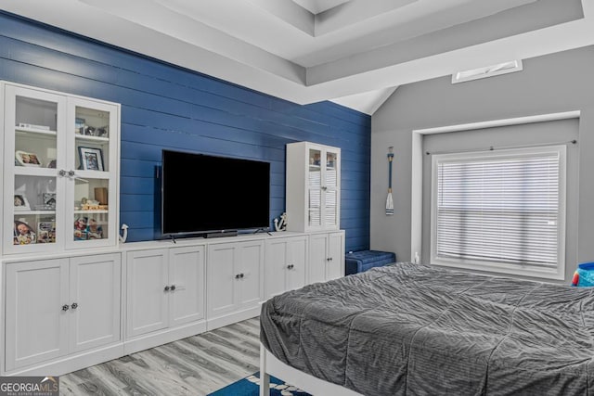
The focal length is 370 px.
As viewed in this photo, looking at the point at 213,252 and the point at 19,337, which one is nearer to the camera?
the point at 19,337

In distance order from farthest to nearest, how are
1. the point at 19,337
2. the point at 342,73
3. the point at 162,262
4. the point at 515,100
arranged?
1. the point at 515,100
2. the point at 342,73
3. the point at 162,262
4. the point at 19,337

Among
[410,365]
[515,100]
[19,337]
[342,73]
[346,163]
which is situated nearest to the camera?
[410,365]

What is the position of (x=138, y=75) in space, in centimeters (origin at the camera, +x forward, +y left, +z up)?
(323, 140, 108)

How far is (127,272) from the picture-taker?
9.35 ft

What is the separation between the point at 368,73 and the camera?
3.68 metres

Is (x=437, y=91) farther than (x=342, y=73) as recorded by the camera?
Yes

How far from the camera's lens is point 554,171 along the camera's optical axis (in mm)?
4512

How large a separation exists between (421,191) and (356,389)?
14.3 ft

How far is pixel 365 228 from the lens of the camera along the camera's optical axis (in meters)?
5.91

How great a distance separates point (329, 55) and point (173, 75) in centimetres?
157

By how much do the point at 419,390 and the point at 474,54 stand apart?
2.84m

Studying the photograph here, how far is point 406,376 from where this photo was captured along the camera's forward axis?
159cm

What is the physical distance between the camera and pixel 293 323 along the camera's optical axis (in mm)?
2010

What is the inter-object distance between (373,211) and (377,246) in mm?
554

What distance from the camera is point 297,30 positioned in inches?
127

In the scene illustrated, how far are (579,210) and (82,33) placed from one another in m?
5.19

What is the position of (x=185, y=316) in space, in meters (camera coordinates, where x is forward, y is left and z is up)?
(3.24, 0.99, -1.05)

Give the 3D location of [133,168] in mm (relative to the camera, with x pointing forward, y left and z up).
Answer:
(3217, 1436, 260)

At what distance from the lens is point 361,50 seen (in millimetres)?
3613

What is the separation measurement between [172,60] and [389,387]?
3.11 m

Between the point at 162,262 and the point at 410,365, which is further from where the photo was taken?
the point at 162,262

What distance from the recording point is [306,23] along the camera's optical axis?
10.8ft
